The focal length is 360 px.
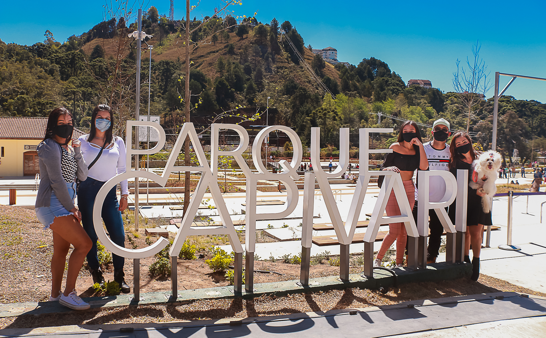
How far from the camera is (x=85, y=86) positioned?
62.5 metres

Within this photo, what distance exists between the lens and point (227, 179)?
19.9m

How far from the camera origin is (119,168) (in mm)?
3561

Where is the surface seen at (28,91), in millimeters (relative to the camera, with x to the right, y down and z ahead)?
(-31532, -10052, 46719)

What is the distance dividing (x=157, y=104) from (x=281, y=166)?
69075 mm

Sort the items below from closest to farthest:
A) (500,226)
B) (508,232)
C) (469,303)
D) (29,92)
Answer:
(469,303)
(508,232)
(500,226)
(29,92)

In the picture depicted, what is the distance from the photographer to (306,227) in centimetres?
389

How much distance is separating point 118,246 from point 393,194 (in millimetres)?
3202

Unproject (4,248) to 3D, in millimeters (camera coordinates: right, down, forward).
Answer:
(-3364, 999, 4535)

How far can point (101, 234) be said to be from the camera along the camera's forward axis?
3.10 metres

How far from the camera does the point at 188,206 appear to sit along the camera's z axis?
345 cm

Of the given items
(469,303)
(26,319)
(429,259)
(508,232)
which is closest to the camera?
(26,319)

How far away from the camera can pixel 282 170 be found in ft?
13.4

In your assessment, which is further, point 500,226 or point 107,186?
point 500,226

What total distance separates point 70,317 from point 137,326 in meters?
0.58

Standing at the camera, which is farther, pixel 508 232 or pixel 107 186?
pixel 508 232

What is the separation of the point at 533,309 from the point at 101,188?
4.37 metres

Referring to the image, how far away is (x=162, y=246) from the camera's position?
340cm

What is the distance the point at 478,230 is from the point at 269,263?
9.28 ft

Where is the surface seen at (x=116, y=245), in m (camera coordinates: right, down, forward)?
(-1.40, 0.68, 3.25)

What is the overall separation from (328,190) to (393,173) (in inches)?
32.6

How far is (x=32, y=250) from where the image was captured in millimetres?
4547

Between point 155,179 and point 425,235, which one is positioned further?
point 425,235
